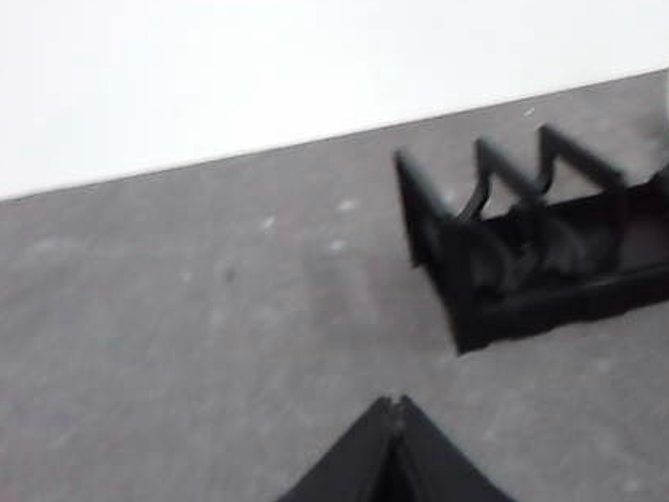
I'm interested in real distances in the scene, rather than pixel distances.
<question>Distance, the spot at (363, 188) to the spot at (81, 114)? Answer in a sentence.</question>
<answer>In the real scene, the spot at (363, 188) and the spot at (81, 114) are separated by 12.4 inches, point to point.</answer>
<question>Tell me how far into the scene the spot at (215, 21) sits, measured from the camera. Answer in a sentence.</question>
<answer>Seen from the camera, the spot at (215, 21) lies at a depth of 28.7 inches.</answer>
<question>Now find how far the spot at (7, 345) is from the spot at (344, 16). Answer in a sentence.</question>
<answer>The actual distance between the spot at (344, 16) and the spot at (7, 345) is close to 17.4 inches.</answer>
<question>Along the viewing direction, how far away is the spot at (363, 188)? Answer in a sentence.</question>
<answer>The distance from the camera to the spot at (363, 188) is 24.7 inches.</answer>
<question>Which object has the greater depth, the spot at (186, 427) or the spot at (196, 214)? Answer in a sentence.</question>
<answer>Between the spot at (186, 427) and the spot at (196, 214), the greater distance from the camera belongs to the spot at (196, 214).</answer>
